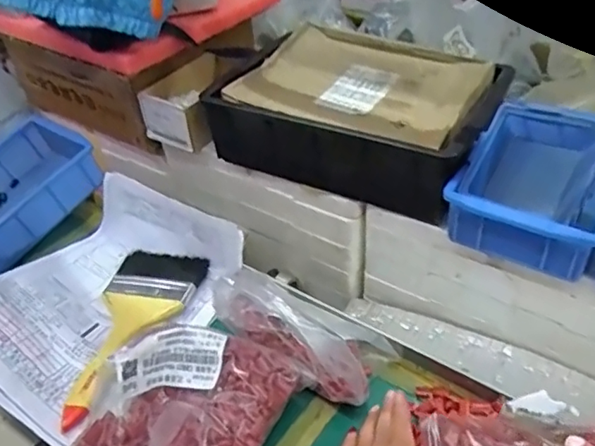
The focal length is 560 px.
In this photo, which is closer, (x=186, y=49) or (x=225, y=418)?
(x=225, y=418)

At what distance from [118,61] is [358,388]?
0.442 meters

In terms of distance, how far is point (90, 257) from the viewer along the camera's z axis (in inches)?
25.22

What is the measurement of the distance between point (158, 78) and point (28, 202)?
0.213m

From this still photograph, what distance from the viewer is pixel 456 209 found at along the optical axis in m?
0.501

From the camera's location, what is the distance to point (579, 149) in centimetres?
50.0

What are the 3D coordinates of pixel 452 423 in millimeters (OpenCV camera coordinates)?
(120, 155, 428)

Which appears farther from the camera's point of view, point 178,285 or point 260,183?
point 260,183

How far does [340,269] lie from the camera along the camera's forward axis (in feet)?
2.147

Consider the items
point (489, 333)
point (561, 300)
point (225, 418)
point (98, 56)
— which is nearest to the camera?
point (225, 418)

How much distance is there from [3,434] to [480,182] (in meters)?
0.593

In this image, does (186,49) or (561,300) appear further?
(186,49)

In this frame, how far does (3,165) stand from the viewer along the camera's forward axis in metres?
0.714

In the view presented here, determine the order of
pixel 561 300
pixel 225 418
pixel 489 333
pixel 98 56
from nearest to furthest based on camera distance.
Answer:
1. pixel 225 418
2. pixel 561 300
3. pixel 489 333
4. pixel 98 56

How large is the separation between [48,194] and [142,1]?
249 millimetres

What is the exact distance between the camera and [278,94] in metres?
0.597

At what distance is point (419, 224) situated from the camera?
55.0 cm

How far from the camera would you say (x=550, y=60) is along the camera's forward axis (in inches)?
27.87

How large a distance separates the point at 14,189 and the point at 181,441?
46.3 centimetres

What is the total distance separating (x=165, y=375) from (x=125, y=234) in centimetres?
23.4

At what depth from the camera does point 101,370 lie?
494 mm

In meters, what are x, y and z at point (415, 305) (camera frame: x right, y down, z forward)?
(0.132, 0.092, 0.623)

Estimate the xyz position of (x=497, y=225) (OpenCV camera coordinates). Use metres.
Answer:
(0.173, 0.002, 0.482)
